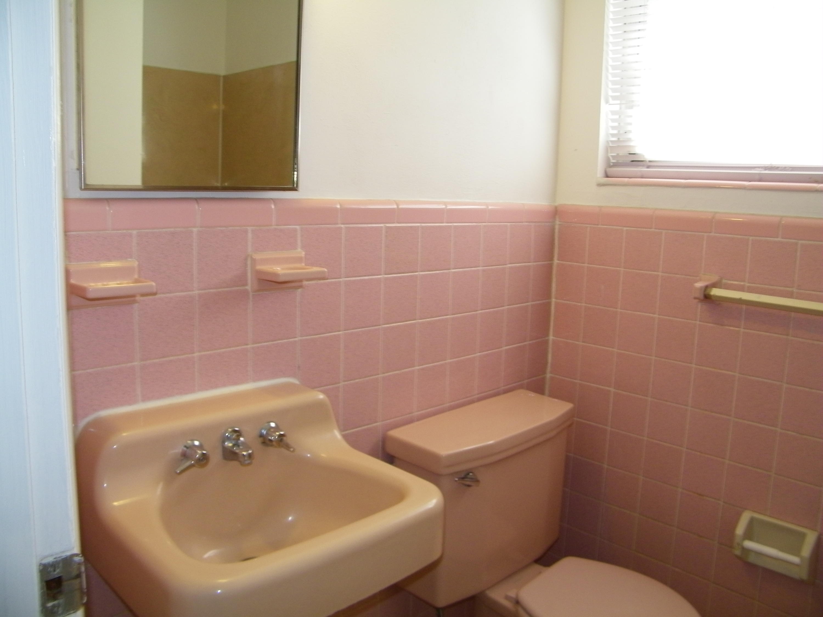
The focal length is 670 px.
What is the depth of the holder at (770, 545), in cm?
156.8
